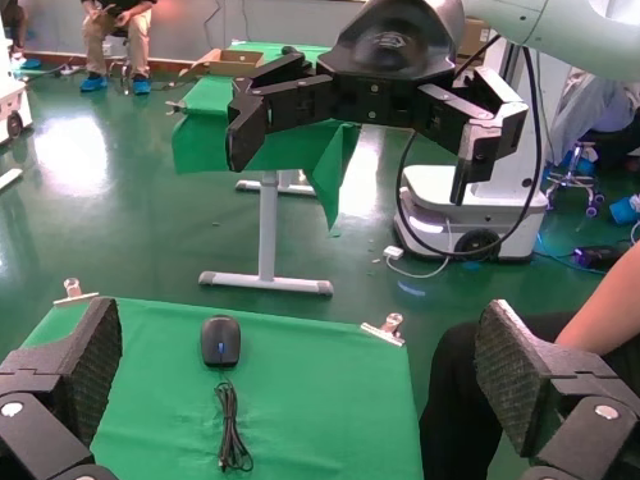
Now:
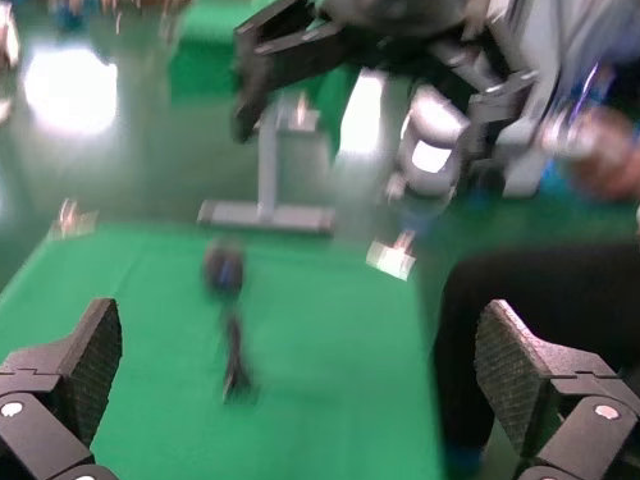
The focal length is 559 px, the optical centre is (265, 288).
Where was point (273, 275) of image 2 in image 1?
[269, 344]
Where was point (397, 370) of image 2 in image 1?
[388, 440]
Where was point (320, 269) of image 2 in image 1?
[315, 339]
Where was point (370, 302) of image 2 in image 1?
[362, 372]
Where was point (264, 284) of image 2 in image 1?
[260, 353]
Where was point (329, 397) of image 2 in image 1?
[321, 466]
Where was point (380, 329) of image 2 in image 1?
[372, 399]
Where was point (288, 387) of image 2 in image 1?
[282, 455]
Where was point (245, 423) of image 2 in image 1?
out of view
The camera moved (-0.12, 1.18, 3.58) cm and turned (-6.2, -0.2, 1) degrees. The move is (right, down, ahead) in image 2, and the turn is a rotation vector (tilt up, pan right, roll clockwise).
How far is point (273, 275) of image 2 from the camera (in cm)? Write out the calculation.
Same point in image 1: (269, 344)
Lens distortion: small
Without the rotation = (269, 344) rotated by (6.2, 0.2, -1) degrees = (271, 283)
Shift in y = 283 - 275 = 8 px, too small to triangulate
Estimated depth ≈ 79.3 cm
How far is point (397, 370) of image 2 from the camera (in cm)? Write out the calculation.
Same point in image 1: (388, 440)
Lens distortion: small
Without the rotation = (388, 440) rotated by (6.2, 0.2, -1) degrees = (389, 375)
Shift in x = 389 - 397 = -8 px, too small to triangulate
Estimated depth ≈ 66.8 cm
